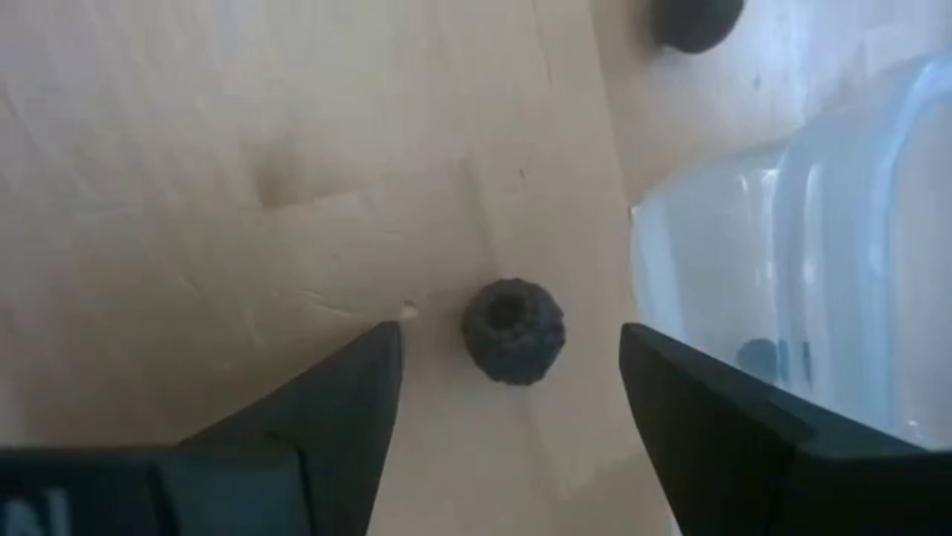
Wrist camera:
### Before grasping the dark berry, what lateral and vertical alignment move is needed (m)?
left: 0.002 meters and up: 0.003 meters

